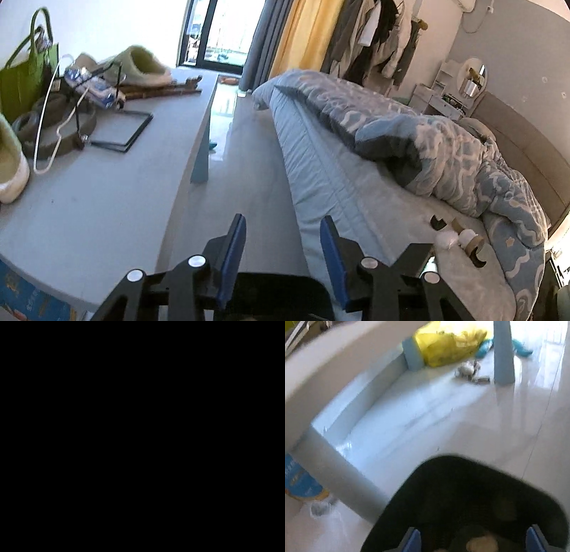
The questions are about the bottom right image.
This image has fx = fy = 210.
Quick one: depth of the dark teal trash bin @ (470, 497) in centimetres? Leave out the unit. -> 35.0
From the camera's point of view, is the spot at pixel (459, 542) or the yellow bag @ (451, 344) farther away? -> yellow bag @ (451, 344)
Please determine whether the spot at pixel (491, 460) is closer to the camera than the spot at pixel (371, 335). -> no
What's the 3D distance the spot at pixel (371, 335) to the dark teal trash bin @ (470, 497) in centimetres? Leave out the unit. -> 29.9
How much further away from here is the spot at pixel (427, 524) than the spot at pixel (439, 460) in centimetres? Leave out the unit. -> 6.5
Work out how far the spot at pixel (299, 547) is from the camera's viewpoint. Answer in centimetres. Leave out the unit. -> 57.5
